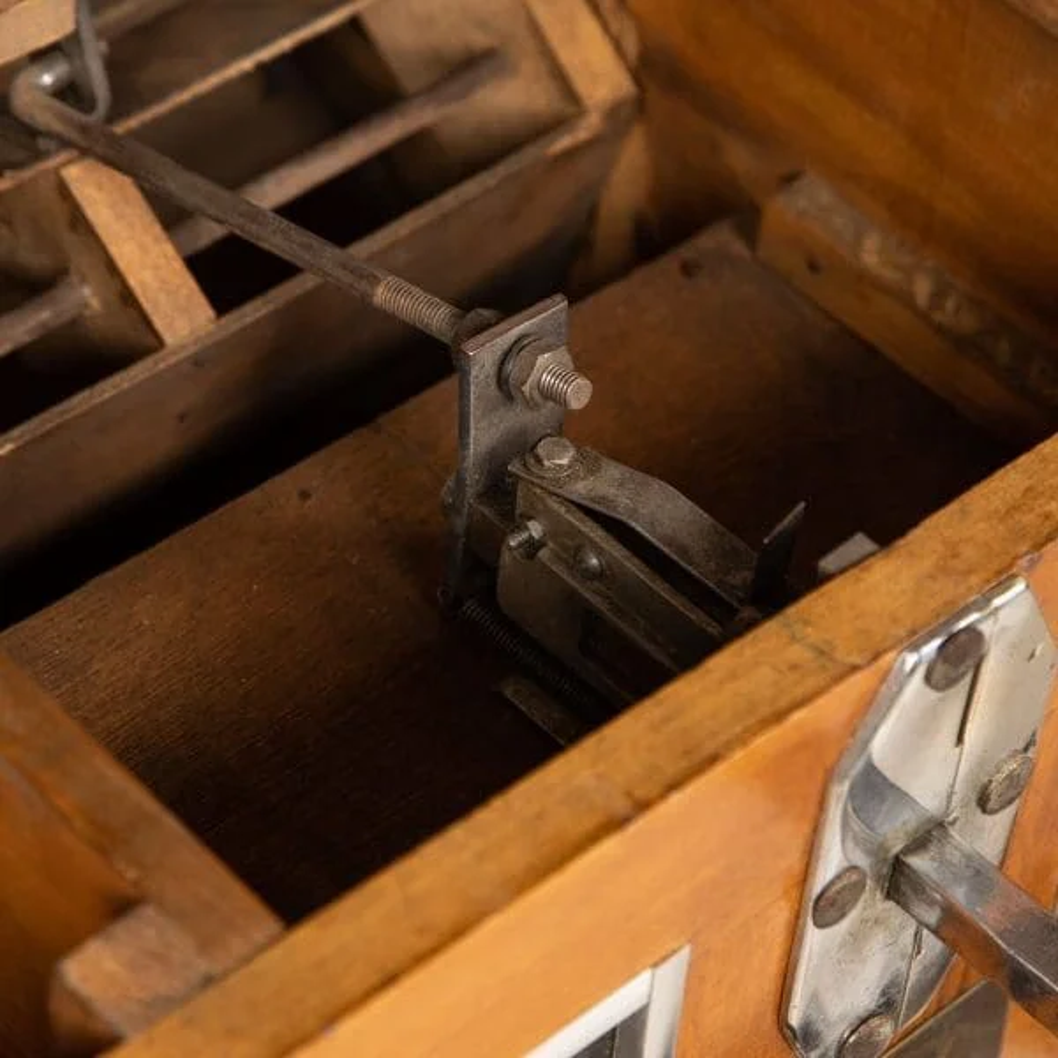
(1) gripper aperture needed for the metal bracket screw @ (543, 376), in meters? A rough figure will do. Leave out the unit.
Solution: 0.01
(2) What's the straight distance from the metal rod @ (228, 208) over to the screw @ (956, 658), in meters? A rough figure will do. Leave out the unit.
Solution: 0.17
